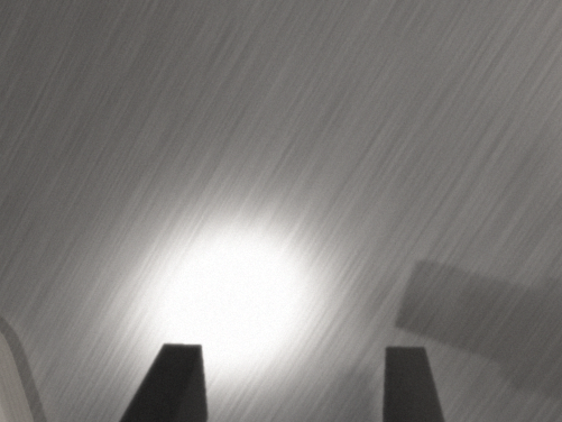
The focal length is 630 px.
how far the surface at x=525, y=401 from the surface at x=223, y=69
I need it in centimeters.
Approximately 12.9 centimeters.
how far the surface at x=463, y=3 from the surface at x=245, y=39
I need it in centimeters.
Approximately 6.7 centimeters.
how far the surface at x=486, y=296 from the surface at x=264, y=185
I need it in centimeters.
Approximately 7.2 centimeters.
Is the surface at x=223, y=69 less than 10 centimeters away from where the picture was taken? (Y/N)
N
